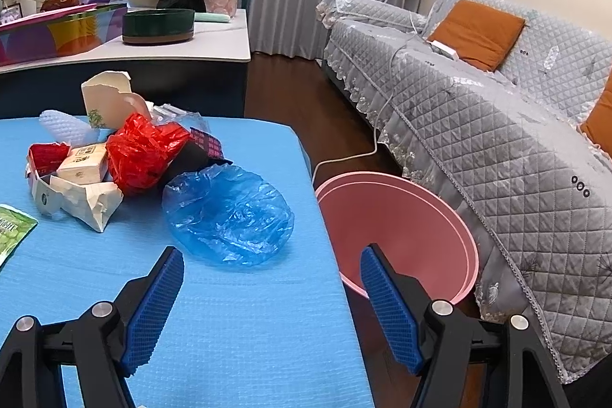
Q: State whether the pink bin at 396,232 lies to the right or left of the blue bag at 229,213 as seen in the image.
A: Right.
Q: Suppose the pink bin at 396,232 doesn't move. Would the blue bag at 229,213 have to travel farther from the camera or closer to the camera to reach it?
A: Farther.
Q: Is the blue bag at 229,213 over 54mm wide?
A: Yes.
